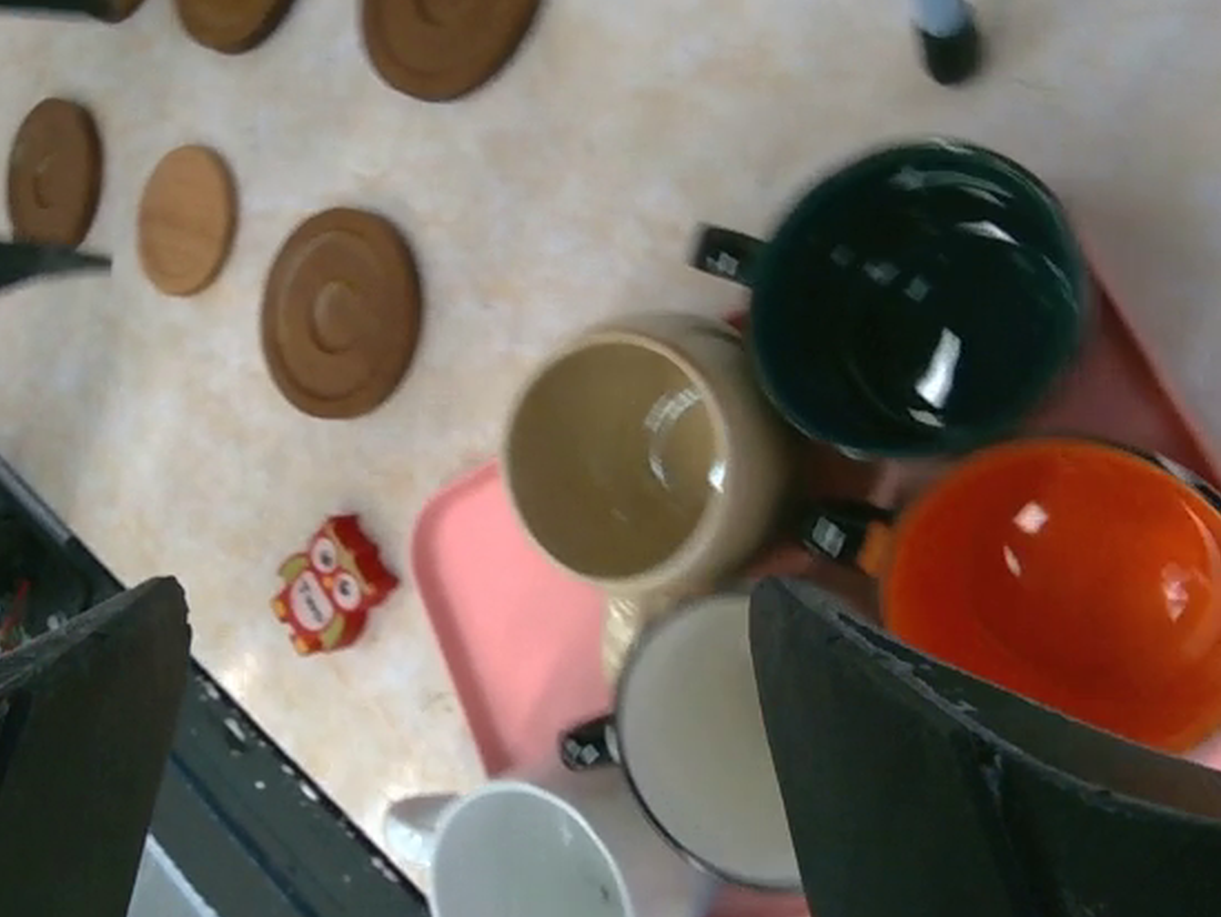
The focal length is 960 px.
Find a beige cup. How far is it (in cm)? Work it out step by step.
Pixel: (647, 434)
Edges: (521, 523), (764, 402)
Size in the image = sqrt((764 - 521)^2 + (523 - 402)^2) = 271 px
Real size: about 9.1 cm
Depth = focal length * real size / size in the image = 960 * 9.1 / 271 = 32.2 cm
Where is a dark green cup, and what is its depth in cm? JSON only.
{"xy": [920, 311], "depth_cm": 33.1}
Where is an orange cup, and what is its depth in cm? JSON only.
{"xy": [1071, 573], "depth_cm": 30.5}
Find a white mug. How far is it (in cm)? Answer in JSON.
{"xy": [567, 900], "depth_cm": 35.5}
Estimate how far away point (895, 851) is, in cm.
9.7
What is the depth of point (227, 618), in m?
0.569
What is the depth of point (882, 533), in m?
0.278
